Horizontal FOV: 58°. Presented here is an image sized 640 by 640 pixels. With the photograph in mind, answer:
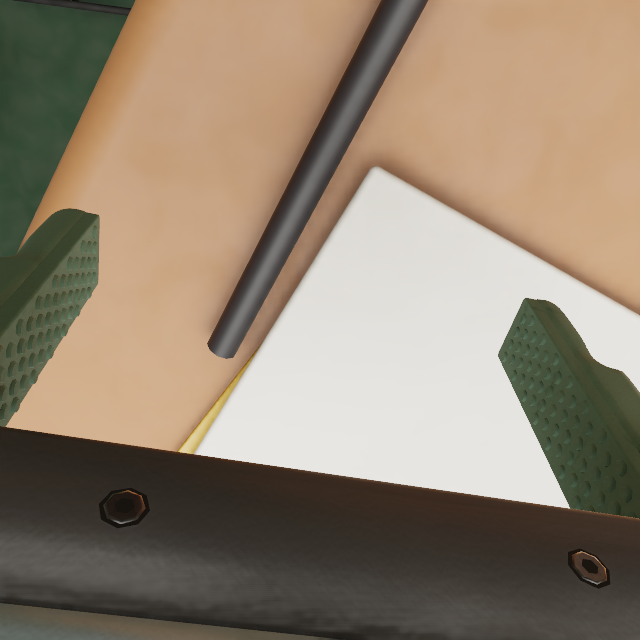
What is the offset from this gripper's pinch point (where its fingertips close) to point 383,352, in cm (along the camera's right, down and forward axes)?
(2.6, 2.0, 6.9)

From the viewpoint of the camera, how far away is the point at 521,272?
0.671 ft

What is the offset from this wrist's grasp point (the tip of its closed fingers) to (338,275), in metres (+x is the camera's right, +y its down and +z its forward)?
(0.008, -0.008, 0.051)

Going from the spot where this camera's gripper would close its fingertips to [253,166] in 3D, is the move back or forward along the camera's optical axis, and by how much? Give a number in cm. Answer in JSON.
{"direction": "forward", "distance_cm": 3.8}

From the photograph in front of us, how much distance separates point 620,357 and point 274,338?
0.446 ft

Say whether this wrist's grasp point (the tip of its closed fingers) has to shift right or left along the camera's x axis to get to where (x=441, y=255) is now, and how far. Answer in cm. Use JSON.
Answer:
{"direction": "right", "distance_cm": 4.4}

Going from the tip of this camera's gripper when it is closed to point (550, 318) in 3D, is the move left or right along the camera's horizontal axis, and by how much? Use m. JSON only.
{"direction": "right", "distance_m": 0.060}

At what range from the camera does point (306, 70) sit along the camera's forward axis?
0.175 m

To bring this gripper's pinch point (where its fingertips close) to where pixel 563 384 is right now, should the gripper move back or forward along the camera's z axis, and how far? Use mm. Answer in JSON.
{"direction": "back", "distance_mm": 25}

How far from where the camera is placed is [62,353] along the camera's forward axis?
0.230 meters

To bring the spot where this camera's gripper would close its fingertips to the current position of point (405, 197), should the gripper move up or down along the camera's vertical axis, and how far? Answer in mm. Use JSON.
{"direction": "up", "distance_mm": 32}

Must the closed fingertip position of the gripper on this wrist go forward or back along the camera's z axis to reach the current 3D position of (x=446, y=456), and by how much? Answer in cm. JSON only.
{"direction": "forward", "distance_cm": 10.1}

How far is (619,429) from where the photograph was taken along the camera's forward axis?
111 millimetres

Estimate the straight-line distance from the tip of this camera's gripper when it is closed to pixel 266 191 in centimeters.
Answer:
5.8

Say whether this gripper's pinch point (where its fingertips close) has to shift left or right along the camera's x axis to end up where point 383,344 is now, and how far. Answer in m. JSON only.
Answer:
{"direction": "right", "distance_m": 0.026}

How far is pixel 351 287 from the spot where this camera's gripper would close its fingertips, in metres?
0.055

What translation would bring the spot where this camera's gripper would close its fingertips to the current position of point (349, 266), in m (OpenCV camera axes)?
(0.012, -0.011, 0.049)

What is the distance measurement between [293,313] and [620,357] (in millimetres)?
130

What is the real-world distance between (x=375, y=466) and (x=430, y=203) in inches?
4.85

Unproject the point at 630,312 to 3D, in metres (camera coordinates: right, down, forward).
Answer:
(0.116, -0.003, 0.216)
